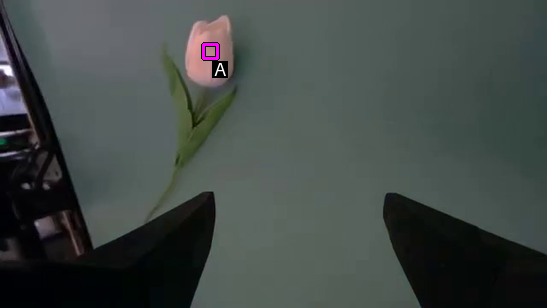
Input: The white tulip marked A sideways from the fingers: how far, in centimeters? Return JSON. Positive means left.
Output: {"left_cm": 5.4}
